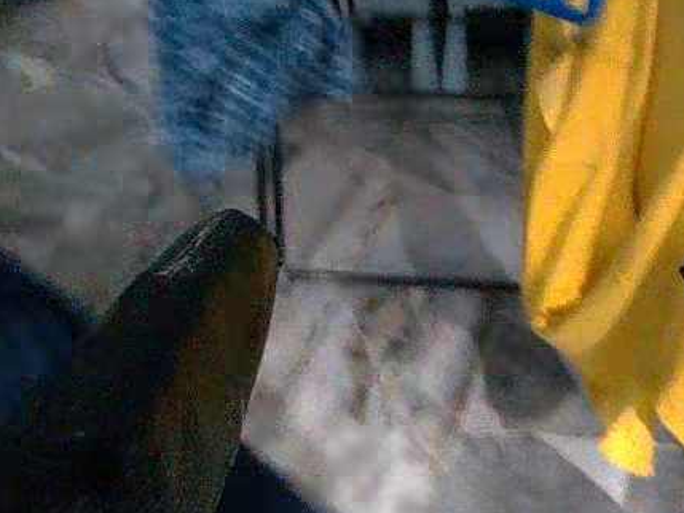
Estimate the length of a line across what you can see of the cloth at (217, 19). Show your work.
True size ≈ 14.9 cm
Edge pixels: (151, 24), (334, 11)
Apparent size = sqrt((334 - 151)^2 + (24 - 11)^2) = 183 px
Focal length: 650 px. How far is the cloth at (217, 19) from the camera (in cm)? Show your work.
Distance from the camera = focal length * true size / apparent size = 650 * 14.9 / 183 = 52.9 cm
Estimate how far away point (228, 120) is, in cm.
53.7
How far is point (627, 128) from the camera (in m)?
0.506
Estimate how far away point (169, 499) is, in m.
0.067
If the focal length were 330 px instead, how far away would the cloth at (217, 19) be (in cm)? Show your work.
Distance from the camera = focal length * true size / apparent size = 330 * 14.9 / 183 = 26.9 cm
